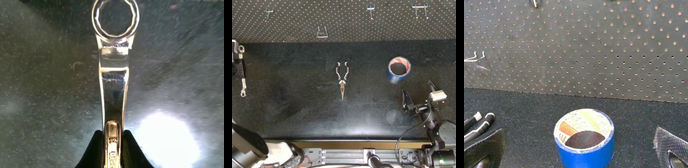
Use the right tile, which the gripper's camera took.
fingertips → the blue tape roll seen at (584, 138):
22.1 centimeters
